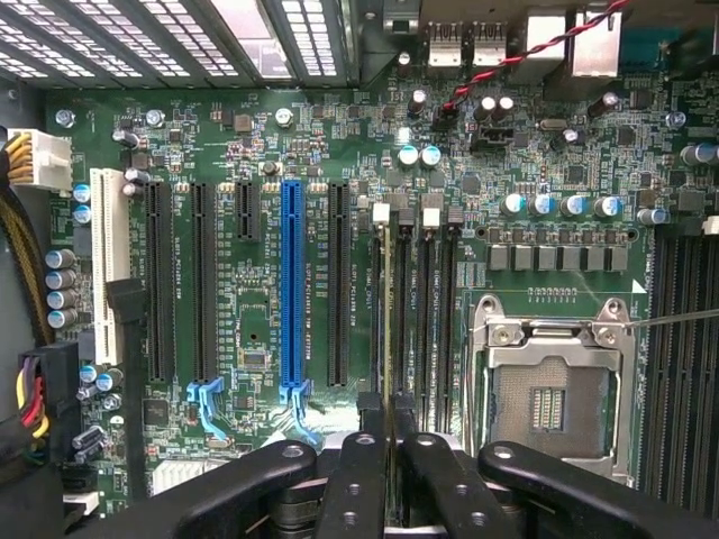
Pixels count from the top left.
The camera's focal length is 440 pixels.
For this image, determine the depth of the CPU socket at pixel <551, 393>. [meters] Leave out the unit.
0.199

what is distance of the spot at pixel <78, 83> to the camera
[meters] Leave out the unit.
0.193

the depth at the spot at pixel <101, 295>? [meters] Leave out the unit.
0.191

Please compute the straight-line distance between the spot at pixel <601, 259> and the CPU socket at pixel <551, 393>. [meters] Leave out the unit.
0.064

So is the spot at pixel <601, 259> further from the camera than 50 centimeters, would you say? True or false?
false

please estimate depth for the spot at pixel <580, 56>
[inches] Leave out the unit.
6.4

